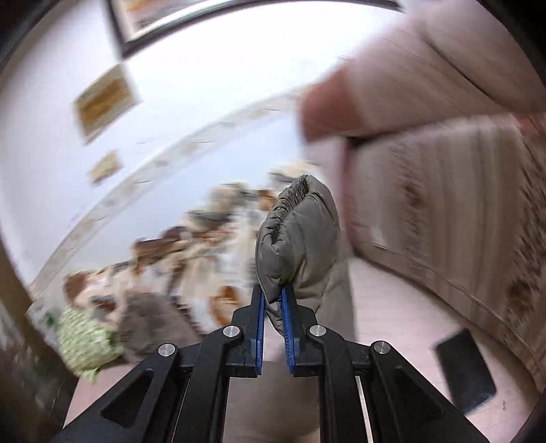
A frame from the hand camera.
Q: How far is the sleeve cuff near (297, 232) from where the picture was taken?
A: roughly 12.2 centimetres
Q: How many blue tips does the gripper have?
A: Two blue tips
Q: The surface at (186, 355) is how far from the camera?
A: roughly 6.3 centimetres
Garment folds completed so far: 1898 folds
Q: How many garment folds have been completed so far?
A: So far, 1898 folds have been completed.
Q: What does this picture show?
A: A gripper is up against a piece of grey-green fabric with a gathered end, in a room with a striped padded seat and a blurry background.
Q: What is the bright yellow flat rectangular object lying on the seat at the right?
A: It's black, not yellow, and looks like a phone
